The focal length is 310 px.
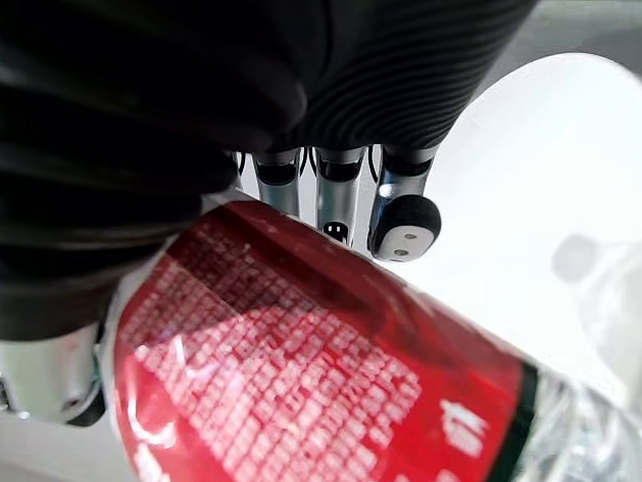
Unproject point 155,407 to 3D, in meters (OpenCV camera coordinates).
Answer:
(-0.036, 0.037, 0.065)

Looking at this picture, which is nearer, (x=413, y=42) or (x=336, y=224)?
(x=413, y=42)

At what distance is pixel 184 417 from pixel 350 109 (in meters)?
0.075

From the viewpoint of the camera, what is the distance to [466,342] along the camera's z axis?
68 mm

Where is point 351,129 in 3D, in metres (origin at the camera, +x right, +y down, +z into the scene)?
(0.007, -0.026, 0.074)

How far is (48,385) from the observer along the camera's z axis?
0.225ft

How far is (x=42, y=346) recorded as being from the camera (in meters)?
0.061

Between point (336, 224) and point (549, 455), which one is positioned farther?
point (336, 224)

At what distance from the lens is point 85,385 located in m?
0.073

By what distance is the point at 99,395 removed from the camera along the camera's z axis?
7.9 cm

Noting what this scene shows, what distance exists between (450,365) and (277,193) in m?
0.095

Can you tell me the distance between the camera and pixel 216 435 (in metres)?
0.061

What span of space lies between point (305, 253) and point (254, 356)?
0.089 feet

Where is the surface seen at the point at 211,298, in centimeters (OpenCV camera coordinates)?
(-2.6, 1.4, 7.1)

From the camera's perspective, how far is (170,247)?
0.248ft

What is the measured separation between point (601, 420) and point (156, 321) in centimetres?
10.0

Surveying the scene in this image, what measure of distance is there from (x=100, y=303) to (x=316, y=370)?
0.158ft

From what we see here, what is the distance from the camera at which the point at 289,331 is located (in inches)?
2.64

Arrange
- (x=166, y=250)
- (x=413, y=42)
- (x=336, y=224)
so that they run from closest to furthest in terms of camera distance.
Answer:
(x=413, y=42) → (x=166, y=250) → (x=336, y=224)

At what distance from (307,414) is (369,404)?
0.042 ft

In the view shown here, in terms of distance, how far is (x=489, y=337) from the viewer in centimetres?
7.2

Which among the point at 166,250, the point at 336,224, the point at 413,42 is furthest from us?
the point at 336,224
